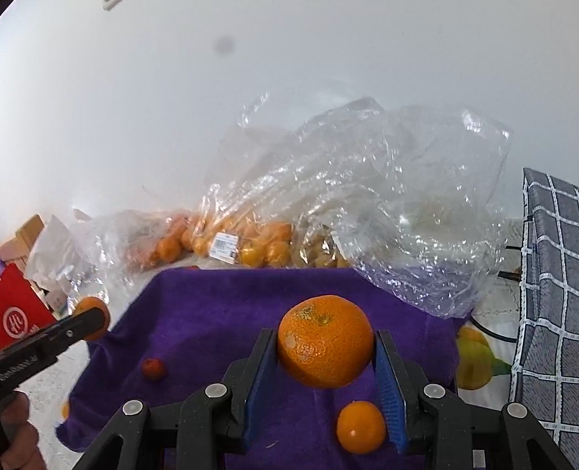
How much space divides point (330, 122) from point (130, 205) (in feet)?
1.530

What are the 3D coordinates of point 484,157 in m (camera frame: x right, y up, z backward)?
(0.140, 0.062, -0.169)

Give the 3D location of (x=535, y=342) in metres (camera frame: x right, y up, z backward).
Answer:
(0.182, -0.077, -0.141)

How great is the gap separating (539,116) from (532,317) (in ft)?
0.974

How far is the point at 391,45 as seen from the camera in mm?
288

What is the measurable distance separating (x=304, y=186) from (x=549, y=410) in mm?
357

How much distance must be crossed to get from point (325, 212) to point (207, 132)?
0.244m

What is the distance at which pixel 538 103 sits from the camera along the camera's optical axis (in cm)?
24.7

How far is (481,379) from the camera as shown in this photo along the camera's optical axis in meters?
0.164

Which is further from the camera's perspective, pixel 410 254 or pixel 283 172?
pixel 283 172

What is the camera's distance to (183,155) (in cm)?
46.0

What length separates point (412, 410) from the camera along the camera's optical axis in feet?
0.211

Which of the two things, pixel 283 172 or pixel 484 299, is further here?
pixel 283 172

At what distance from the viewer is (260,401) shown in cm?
8.0

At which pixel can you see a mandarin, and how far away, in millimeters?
[324, 341], 100 millimeters

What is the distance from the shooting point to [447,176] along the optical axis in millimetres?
204

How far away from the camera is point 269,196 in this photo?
395 mm

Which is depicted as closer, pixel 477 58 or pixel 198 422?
pixel 198 422
